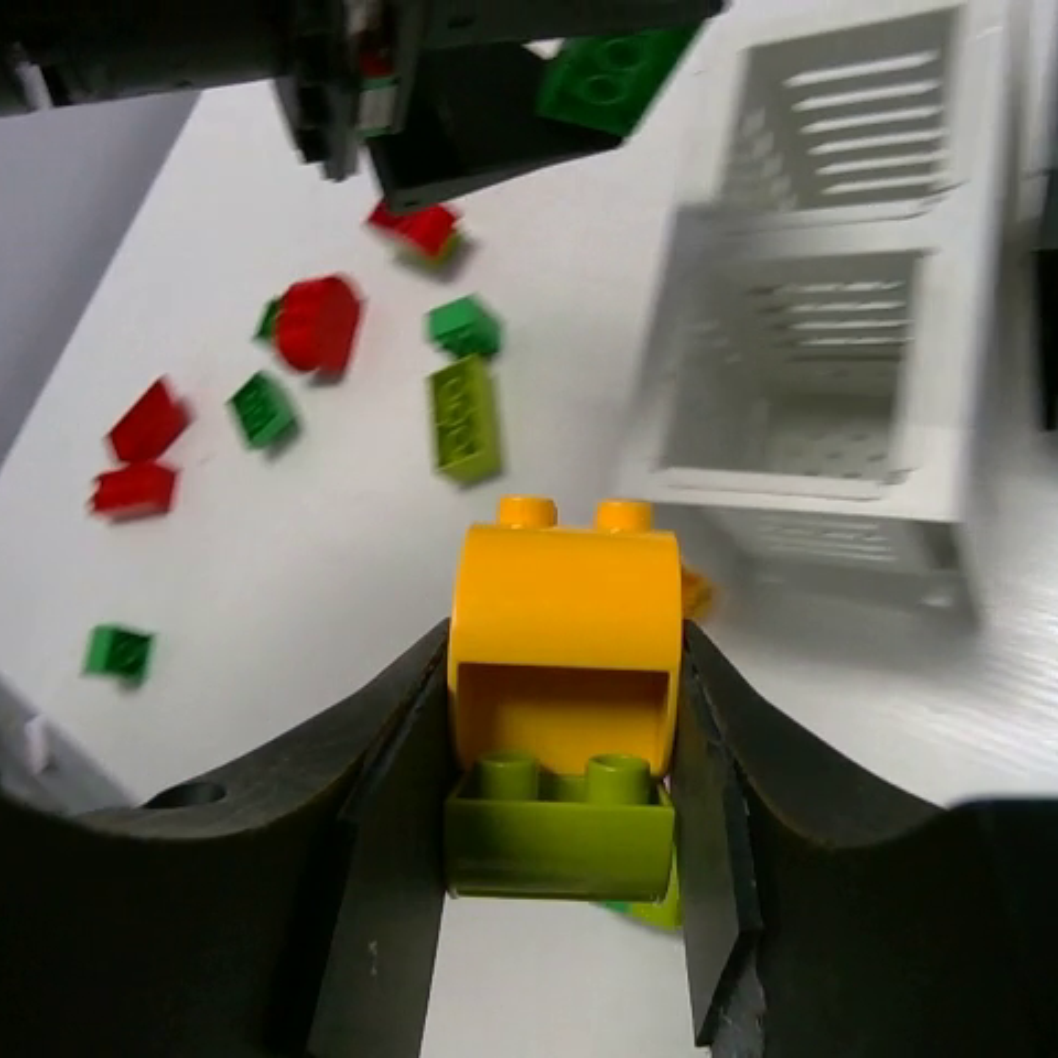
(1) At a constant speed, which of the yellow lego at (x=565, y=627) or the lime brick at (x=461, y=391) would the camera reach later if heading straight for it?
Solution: the lime brick
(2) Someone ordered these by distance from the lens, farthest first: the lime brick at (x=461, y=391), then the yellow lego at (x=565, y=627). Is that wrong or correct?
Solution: correct
